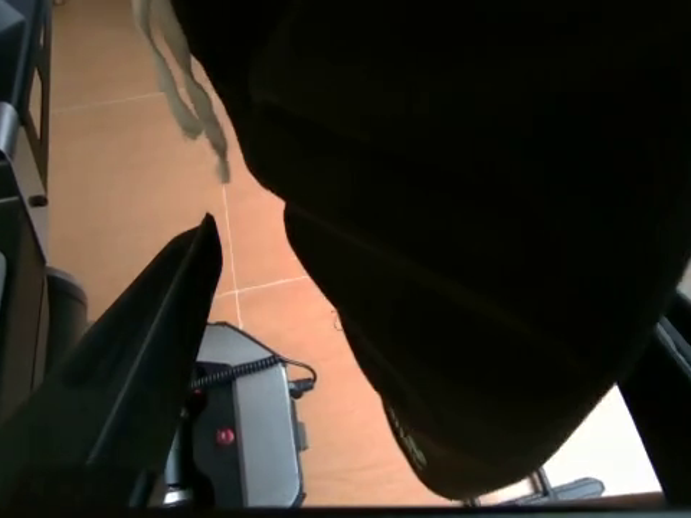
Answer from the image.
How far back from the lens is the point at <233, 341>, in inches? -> Close to 36.2 in.
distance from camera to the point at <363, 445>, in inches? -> Close to 41.9 in.
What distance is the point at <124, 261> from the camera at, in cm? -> The point at <124, 261> sits about 129.8 cm away.
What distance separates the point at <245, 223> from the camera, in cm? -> Roughly 134.4 cm.
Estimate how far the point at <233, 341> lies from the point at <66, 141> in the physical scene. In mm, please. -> Close to 1059 mm.
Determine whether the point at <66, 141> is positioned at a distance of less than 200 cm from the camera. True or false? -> True.
